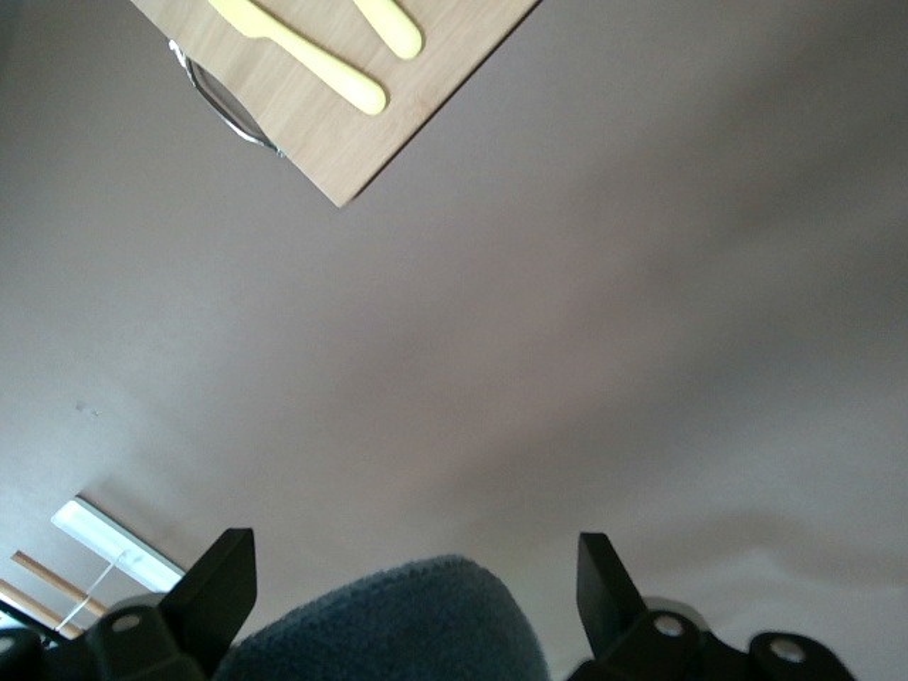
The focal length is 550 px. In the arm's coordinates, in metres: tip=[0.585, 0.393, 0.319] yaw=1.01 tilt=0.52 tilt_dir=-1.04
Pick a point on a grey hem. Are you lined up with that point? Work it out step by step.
Grey hem: pixel (405, 624)
Where the gripper would land: (543, 202)
Gap right in the image ~ -0.001 m
Gap up in the image ~ -0.017 m
Image right, in the arm's axes = (cos(yaw), sin(yaw)) = (cos(1.01), sin(1.01)) = (0.532, 0.847)
Image up, in the arm's axes = (-sin(yaw), cos(yaw)) = (-0.847, 0.532)
Move = gap right * image right + gap up * image up = -0.001 * (0.532, 0.847) + (-0.017) * (-0.847, 0.532) = (0.014, -0.010) m
Target = tip + move = (0.585, 0.393) + (0.014, -0.010) = (0.599, 0.383) m
Distance to move = sqrt(0.014**2 + (-0.010)**2) = 0.017 m
Lined up (within 0.02 m)? 0.017 < 0.02, so yes
